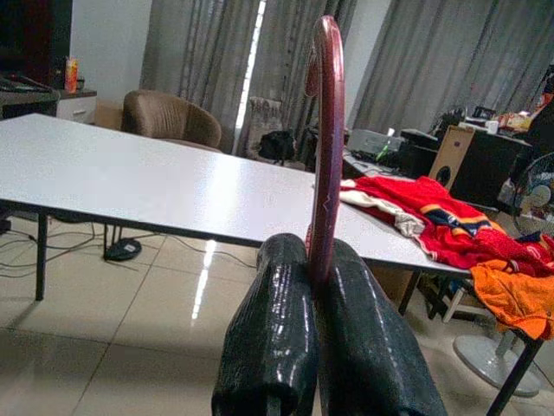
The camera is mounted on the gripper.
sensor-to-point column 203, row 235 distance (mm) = 675
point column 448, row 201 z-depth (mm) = 1115
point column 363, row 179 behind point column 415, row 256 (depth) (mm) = 435
